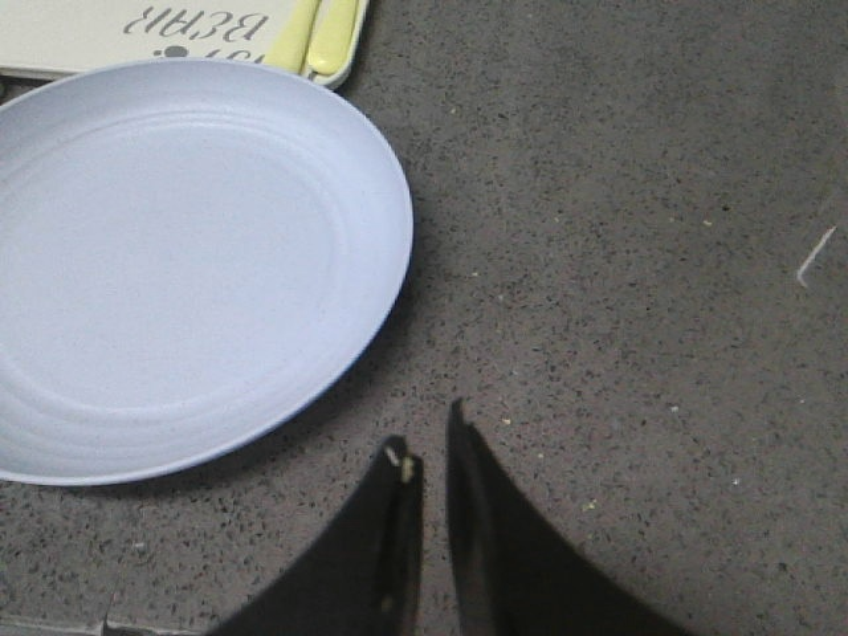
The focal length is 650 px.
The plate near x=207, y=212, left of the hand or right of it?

left

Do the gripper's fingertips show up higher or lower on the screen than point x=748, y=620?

higher

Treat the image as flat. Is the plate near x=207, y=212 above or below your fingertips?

above

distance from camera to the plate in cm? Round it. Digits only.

32

